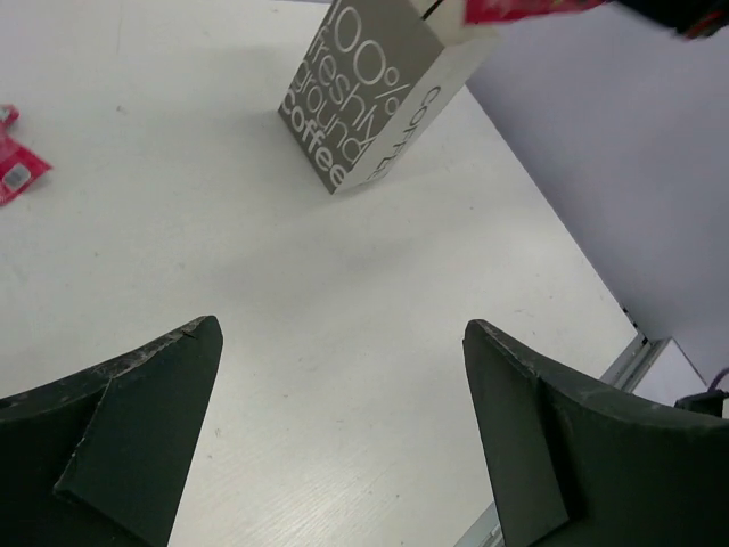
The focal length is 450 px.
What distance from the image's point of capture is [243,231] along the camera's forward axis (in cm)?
45.3

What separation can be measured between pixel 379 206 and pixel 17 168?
365 mm

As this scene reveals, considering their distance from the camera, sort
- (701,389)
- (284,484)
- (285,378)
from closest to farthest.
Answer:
(284,484), (285,378), (701,389)

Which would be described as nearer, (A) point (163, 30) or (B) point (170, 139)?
(B) point (170, 139)

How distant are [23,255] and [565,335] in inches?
24.83

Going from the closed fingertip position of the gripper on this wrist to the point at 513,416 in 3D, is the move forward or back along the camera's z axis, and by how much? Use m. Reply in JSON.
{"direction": "back", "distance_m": 0.047}

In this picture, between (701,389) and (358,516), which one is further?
(701,389)

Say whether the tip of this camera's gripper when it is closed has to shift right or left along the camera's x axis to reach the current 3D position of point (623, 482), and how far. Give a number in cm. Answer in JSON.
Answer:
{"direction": "right", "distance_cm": 4.2}

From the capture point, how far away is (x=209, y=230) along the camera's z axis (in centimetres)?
43.6

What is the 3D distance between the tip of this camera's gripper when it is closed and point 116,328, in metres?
0.283

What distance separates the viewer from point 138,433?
3.81 inches

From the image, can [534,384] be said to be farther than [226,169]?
No

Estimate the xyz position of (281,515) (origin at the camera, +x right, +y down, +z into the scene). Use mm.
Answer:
(-60, 191, 358)

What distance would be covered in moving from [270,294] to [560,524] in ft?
1.243

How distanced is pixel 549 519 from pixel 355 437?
0.350 meters

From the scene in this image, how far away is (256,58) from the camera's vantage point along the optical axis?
1.870 ft

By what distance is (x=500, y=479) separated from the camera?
0.112m

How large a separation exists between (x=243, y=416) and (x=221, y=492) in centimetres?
6.0

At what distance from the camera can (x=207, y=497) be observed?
0.339 meters

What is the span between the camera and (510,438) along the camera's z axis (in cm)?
10.5

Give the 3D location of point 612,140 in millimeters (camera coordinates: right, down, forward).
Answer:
(410, -219, 708)

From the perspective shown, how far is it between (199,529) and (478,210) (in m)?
0.526

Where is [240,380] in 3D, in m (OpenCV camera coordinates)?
(-0.100, 0.089, 0.389)

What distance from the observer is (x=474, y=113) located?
0.768 m

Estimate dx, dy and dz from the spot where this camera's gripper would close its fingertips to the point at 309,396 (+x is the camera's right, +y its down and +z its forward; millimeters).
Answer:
(-38, 92, 263)

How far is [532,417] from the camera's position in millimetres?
92

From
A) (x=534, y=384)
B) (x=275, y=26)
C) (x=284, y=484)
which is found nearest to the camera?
(x=534, y=384)
